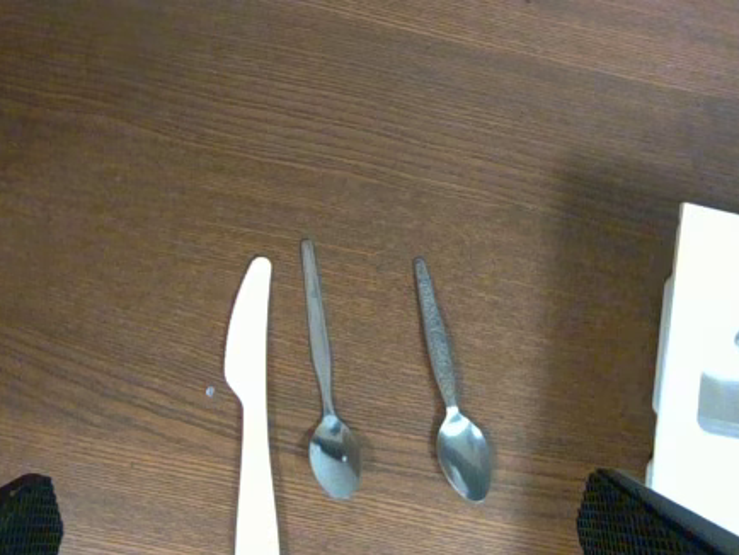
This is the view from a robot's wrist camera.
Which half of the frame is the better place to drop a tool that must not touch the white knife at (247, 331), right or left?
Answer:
right
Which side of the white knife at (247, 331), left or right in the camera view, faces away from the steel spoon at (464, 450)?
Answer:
left
